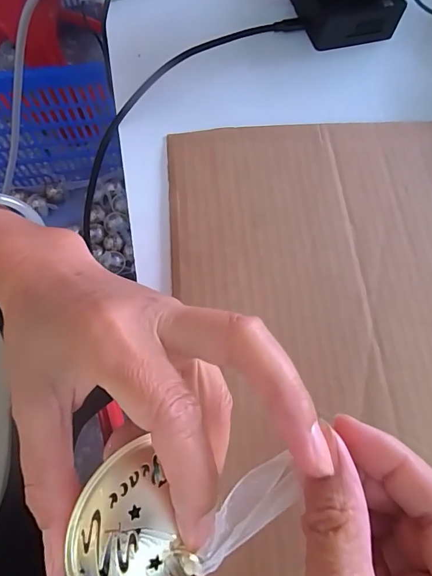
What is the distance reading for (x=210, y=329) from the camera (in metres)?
0.15

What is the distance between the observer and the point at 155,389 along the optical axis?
13.9 centimetres

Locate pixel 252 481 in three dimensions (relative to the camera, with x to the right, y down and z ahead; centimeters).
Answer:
(1.4, 7.0, 15.2)

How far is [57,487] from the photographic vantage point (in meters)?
0.16

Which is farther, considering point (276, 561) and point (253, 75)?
point (253, 75)

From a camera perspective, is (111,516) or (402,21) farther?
(402,21)

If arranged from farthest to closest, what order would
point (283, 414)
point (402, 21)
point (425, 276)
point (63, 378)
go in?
point (402, 21) > point (425, 276) > point (63, 378) > point (283, 414)

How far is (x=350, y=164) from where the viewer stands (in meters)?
0.26

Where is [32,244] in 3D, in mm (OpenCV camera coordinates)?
(-97, -25, 211)

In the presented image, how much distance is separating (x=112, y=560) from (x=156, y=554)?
0.01 meters

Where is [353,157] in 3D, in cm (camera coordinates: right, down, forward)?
(10.1, -9.6, 26.6)

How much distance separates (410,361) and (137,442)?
160 millimetres

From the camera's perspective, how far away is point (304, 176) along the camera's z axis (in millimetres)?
257

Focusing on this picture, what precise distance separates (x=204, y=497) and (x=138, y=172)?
241 mm

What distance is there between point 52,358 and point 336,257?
0.566ft

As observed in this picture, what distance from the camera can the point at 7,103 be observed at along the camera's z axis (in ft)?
2.51

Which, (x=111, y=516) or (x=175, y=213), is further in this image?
(x=175, y=213)

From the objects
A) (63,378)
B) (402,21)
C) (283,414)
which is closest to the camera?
(283,414)

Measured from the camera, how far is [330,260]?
245 millimetres

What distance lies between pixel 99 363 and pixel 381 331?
16.8 centimetres

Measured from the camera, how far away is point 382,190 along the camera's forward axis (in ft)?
0.86

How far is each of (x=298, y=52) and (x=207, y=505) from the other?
13.17 inches

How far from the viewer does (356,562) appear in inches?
5.00
